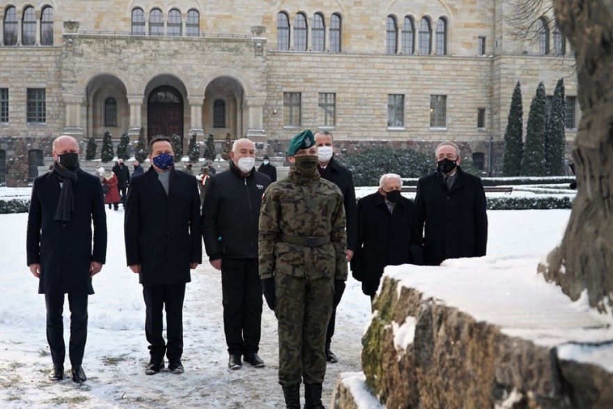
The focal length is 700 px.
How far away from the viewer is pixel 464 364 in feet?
8.09

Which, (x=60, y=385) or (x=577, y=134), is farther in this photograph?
(x=60, y=385)

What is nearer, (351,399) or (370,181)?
(351,399)

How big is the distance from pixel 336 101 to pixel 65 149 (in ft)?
101

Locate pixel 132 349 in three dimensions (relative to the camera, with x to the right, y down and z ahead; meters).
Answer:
(-1.71, 1.42, 6.87)

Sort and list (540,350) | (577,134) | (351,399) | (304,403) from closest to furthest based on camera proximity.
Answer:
(540,350)
(577,134)
(351,399)
(304,403)

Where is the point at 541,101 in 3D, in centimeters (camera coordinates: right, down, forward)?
(1130, -496, 3356)

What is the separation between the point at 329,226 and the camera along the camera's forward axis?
5129 millimetres

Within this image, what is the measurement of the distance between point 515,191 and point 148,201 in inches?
740

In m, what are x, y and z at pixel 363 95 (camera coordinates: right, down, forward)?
(2.98, -5.69, 36.59)

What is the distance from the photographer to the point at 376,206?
21.5 ft

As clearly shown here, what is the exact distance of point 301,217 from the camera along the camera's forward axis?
16.5ft

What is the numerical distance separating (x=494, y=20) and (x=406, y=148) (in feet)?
28.4

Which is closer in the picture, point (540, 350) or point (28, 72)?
point (540, 350)

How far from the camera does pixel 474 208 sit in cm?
631

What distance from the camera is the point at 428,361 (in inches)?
109

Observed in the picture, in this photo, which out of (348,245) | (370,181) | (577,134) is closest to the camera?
(577,134)

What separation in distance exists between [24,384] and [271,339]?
269cm

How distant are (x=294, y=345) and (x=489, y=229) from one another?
10998mm

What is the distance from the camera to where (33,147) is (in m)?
34.7

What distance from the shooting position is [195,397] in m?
5.46

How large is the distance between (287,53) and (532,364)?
34764mm

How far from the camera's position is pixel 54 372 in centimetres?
588
